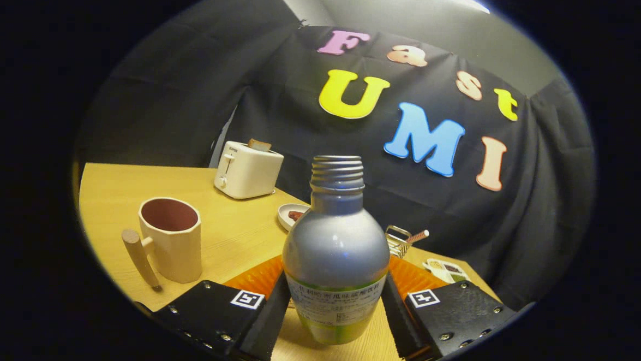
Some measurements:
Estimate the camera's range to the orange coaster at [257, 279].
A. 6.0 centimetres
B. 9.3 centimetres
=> B.
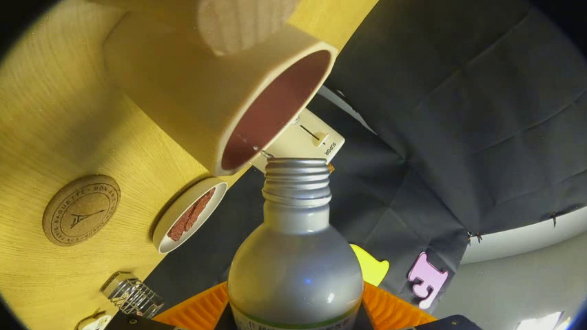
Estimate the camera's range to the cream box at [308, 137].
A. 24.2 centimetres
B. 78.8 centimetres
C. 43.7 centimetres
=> C.
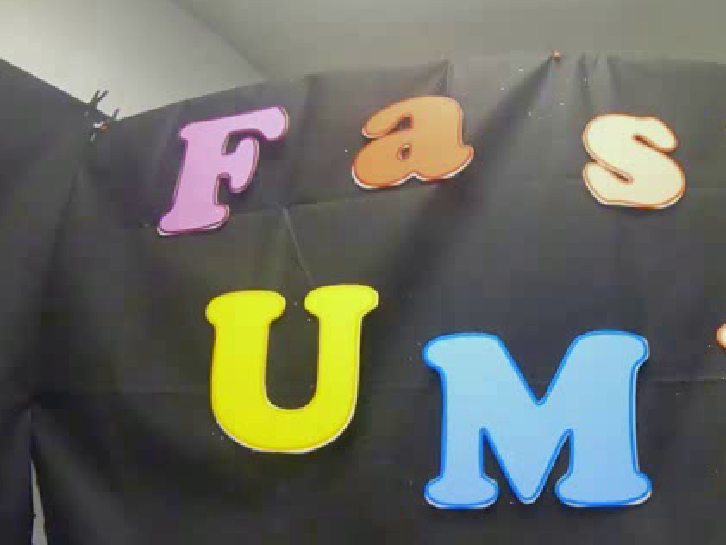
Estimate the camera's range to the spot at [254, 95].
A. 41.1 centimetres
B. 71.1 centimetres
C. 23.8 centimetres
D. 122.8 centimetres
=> D.
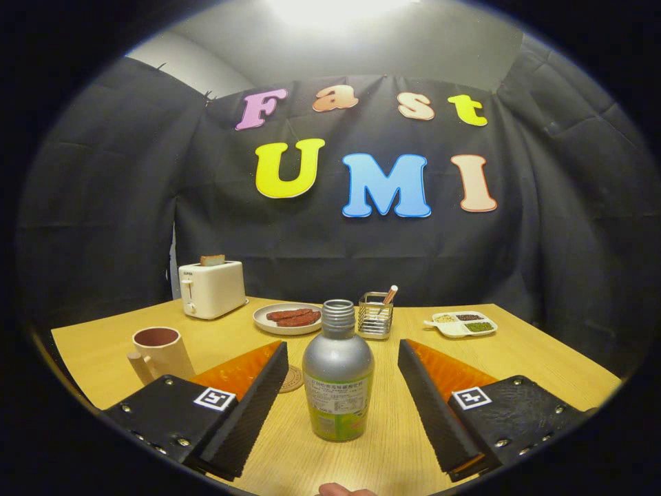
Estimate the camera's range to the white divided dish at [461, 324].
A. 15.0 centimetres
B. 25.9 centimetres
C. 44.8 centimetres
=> C.
